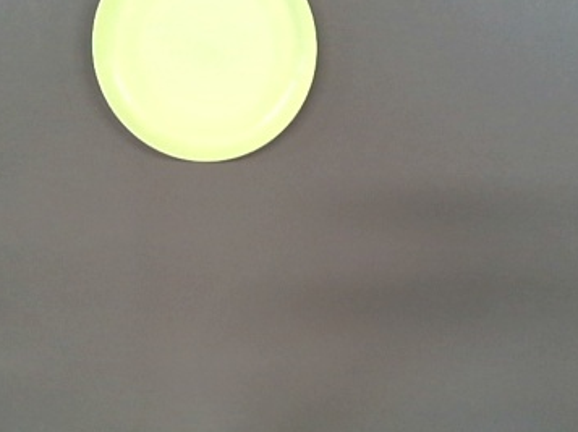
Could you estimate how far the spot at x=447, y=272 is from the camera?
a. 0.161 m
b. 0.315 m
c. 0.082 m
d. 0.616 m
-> d
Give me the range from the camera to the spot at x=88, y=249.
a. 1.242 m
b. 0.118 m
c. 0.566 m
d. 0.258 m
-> c
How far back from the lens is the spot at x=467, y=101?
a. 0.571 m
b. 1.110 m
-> a
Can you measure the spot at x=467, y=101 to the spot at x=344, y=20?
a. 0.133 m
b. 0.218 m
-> a
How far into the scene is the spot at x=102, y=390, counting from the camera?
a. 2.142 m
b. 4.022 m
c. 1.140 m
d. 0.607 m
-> d
